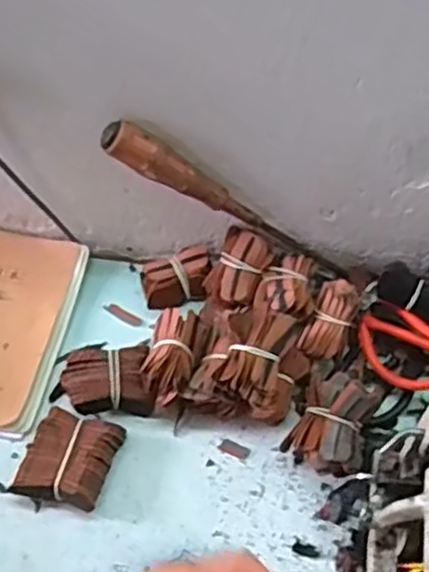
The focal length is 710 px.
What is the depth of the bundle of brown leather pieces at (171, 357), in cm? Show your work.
Opposite edges: (190, 309), (161, 406)
Real size parallel to the image plane ~ 9.1 cm
Apparent size = sqrt((190 - 161)**2 + (406 - 309)**2) = 101 px
Distance from the camera = focal length * real size / apparent size = 710 * 9.1 / 101 = 64.0 cm
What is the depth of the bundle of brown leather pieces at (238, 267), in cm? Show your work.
Opposite edges: (256, 232), (221, 306)
Real size parallel to the image plane ~ 7.8 cm
Apparent size = sqrt((256 - 221)**2 + (306 - 232)**2) = 82 px
Distance from the camera = focal length * real size / apparent size = 710 * 7.8 / 82 = 67.5 cm
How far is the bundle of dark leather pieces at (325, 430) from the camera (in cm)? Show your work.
Opposite edges: (358, 379), (315, 469)
Real size parallel to the image plane ~ 8.6 cm
Apparent size = sqrt((358 - 315)**2 + (469 - 379)**2) = 100 px
Distance from the camera = focal length * real size / apparent size = 710 * 8.6 / 100 = 61.1 cm
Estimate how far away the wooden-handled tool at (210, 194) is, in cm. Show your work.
Opposite edges: (106, 125), (343, 277)
Real size parallel to the image plane ~ 25.5 cm
Apparent size = sqrt((343 - 106)**2 + (277 - 125)**2) = 282 px
Distance from the camera = focal length * real size / apparent size = 710 * 25.5 / 282 = 64.2 cm
